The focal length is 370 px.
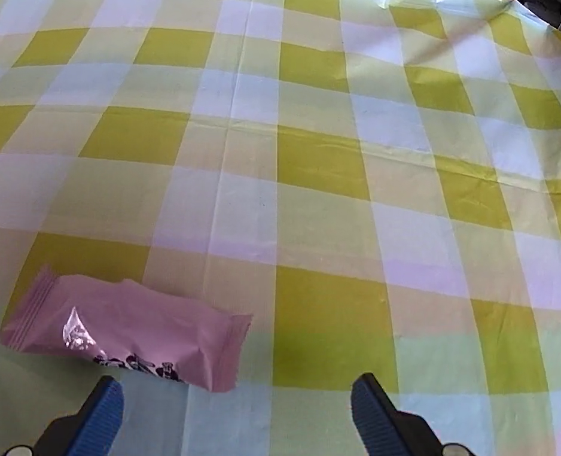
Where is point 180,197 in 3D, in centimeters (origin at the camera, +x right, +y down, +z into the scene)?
(-4.9, -1.6, 17.9)

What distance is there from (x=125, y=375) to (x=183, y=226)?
75mm

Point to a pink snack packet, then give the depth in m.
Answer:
(126,333), 0.108 m

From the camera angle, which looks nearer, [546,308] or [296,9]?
[546,308]

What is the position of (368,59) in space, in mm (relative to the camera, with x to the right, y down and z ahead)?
(81, -153, 302)

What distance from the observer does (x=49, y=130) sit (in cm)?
19.3

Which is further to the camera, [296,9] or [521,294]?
[296,9]

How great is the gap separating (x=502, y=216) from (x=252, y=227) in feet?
0.594

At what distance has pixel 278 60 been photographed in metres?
0.282

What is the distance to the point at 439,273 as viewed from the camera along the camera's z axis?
19.0 cm

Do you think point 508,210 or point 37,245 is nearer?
point 37,245

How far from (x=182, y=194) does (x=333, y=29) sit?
0.243m

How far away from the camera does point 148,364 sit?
4.32 inches

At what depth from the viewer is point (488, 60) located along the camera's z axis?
30.6cm

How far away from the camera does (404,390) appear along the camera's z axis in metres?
0.142

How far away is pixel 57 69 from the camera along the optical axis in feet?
0.772

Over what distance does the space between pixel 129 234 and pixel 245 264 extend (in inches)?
2.17

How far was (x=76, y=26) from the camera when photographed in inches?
10.41
